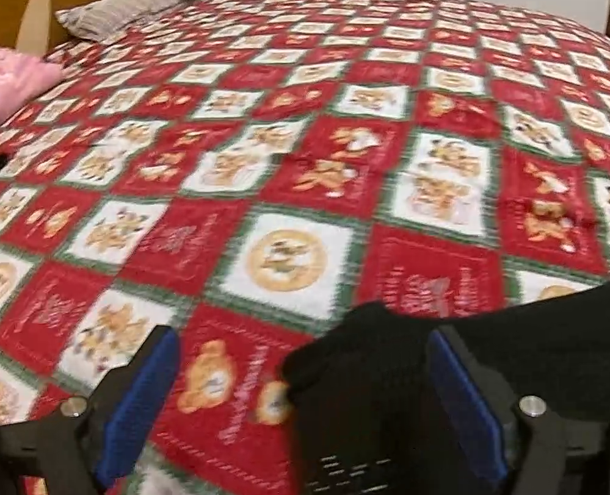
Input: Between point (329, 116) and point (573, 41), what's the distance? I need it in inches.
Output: Approximately 28 inches.
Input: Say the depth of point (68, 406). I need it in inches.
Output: The depth is 3 inches.
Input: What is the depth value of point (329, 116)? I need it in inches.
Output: About 15 inches from the camera.
